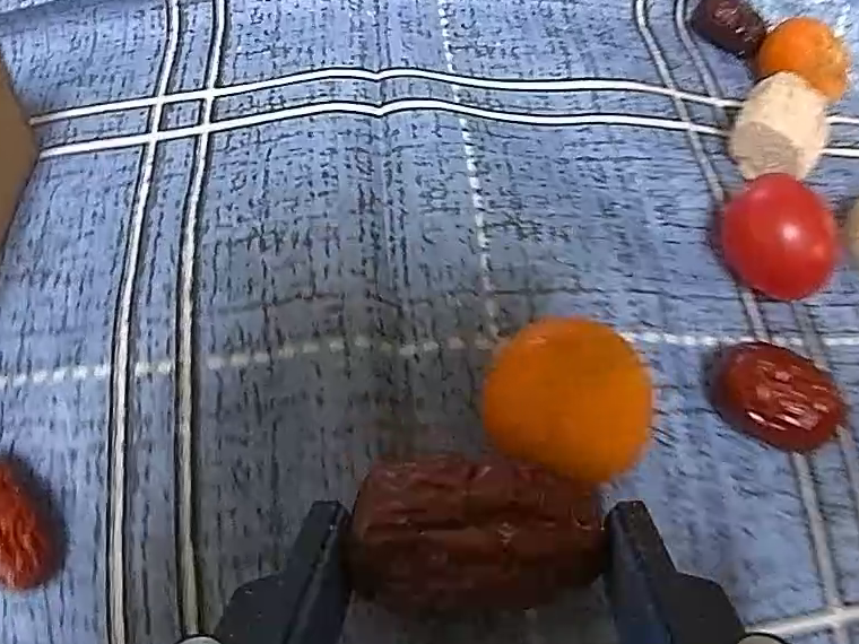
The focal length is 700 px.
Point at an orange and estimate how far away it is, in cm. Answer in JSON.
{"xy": [567, 394], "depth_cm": 12.6}
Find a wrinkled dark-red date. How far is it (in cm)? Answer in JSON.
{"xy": [448, 532], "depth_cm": 10.5}
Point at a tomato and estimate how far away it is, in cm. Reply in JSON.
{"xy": [780, 242], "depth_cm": 15.4}
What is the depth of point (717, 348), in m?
0.16
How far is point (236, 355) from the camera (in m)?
0.15
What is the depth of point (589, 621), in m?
0.13
